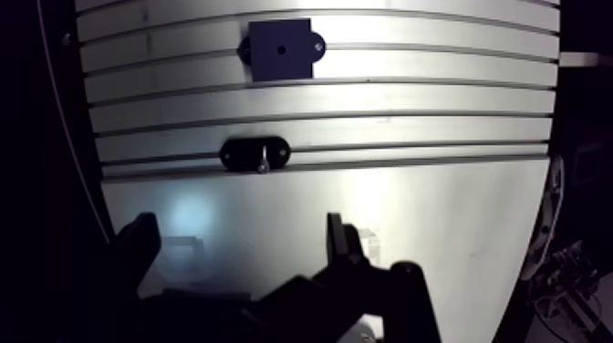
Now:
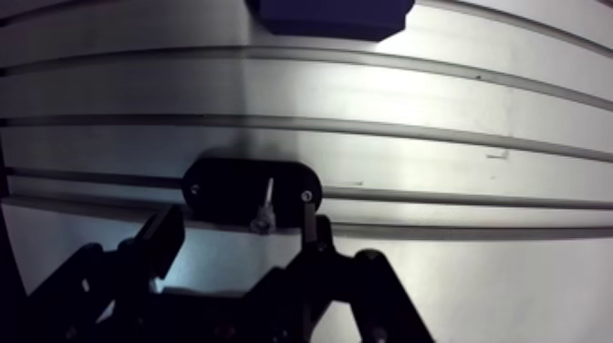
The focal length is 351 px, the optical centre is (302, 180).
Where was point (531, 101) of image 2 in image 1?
[402, 89]
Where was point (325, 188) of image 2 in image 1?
[292, 148]
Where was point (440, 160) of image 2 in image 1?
[350, 127]
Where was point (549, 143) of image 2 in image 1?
[418, 110]
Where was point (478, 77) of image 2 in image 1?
[368, 80]
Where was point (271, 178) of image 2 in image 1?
[264, 145]
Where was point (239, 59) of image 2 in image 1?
[242, 89]
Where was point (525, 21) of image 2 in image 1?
[396, 44]
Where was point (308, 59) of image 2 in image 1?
[275, 85]
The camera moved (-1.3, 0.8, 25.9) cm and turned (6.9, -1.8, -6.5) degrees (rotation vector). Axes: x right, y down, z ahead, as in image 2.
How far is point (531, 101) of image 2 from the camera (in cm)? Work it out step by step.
Same point in image 1: (402, 89)
Lens distortion: too large to triangulate
Depth by eye ~ 23.4 cm
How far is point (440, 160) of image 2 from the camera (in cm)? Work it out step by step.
Same point in image 1: (350, 127)
Lens distortion: too large to triangulate
Depth by eye ~ 25.1 cm
